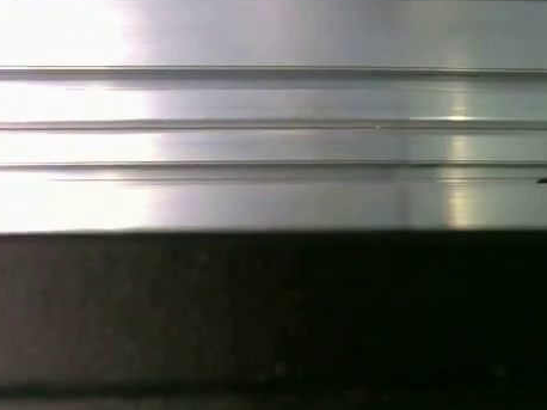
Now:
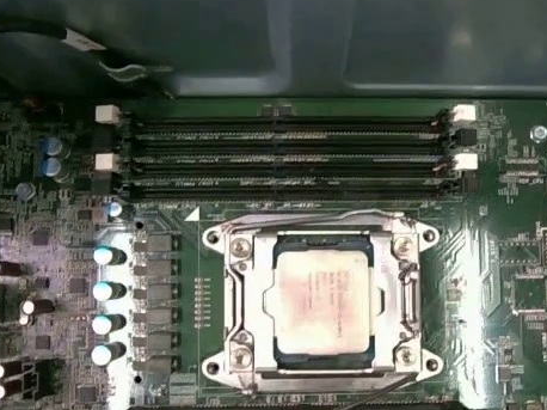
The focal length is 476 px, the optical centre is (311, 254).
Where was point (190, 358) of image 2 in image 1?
out of view
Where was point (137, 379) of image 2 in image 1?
out of view
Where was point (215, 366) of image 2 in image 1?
out of view
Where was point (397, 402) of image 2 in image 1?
out of view
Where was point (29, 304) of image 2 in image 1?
out of view
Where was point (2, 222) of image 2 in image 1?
out of view
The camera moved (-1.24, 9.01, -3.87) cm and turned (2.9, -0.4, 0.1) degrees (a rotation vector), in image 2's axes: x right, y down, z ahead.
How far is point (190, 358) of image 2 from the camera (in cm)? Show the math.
Match in image 1: out of view, so can't triangulate
Depth by eye ≈ 20.2 cm
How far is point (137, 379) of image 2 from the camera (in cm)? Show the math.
Match in image 1: out of view, so can't triangulate
Depth by eye ≈ 20.0 cm
